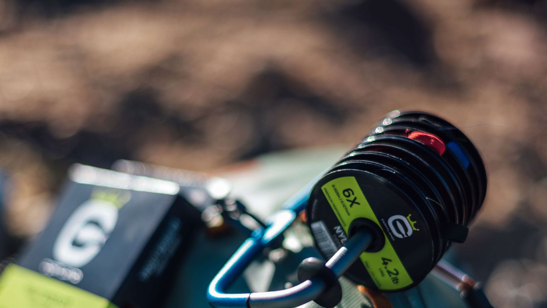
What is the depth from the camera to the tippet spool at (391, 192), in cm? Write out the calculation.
Opposite edges: (326, 259), (461, 131)
Physical size parallel to the image plane ~ 6.7 cm
Apparent size = sqrt((461 - 326)**2 + (259 - 131)**2) = 186 px
Focal length ~ 1290 px
Depth = focal length * physical size / apparent size = 1290 * 6.7 / 186 = 46.5 cm
